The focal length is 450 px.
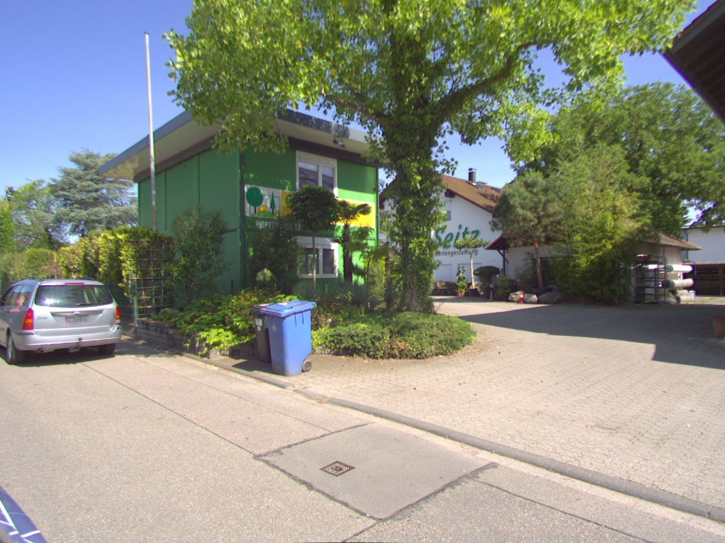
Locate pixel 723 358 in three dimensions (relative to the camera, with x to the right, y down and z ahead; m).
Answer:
(6.63, 1.55, 8.48)

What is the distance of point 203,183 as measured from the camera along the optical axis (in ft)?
50.2

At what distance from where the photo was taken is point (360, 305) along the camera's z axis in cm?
1048

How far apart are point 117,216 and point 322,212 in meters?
51.1

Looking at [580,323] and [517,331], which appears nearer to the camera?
[517,331]

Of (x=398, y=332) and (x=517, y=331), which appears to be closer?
(x=398, y=332)

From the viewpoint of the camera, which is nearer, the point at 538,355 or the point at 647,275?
the point at 538,355

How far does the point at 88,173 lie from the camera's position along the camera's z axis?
190 ft

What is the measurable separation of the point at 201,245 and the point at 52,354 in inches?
202

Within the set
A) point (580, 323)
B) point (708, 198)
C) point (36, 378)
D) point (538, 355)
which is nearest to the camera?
point (36, 378)

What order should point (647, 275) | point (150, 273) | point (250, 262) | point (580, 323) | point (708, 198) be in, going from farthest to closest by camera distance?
point (708, 198) > point (647, 275) > point (580, 323) > point (250, 262) > point (150, 273)

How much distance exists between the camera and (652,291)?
23670 millimetres

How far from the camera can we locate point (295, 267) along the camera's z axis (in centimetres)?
1297

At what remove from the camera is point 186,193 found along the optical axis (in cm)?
1617

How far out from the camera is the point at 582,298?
763 inches

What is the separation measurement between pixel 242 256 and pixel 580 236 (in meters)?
13.2

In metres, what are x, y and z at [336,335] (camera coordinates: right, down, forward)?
(-0.50, 1.18, 8.61)

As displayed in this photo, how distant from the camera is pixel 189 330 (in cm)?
988

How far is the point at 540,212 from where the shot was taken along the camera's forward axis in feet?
63.8

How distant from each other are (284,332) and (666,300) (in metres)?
25.1

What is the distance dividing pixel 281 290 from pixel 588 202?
1401 centimetres

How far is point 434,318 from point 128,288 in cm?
796

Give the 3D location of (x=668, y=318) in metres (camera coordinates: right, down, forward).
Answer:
(9.81, 1.47, 14.75)
